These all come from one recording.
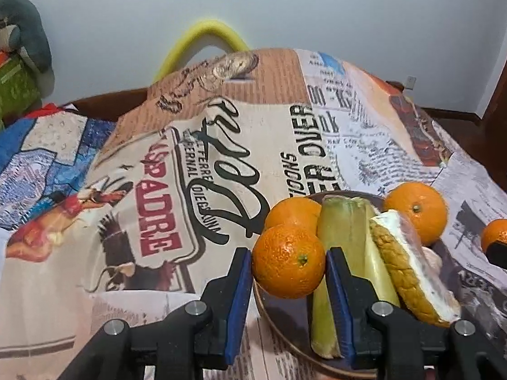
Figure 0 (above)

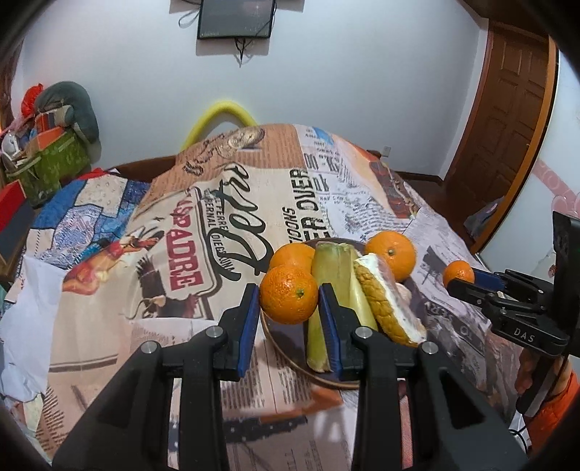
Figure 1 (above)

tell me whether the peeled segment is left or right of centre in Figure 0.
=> right
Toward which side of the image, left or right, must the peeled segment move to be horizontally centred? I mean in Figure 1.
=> left
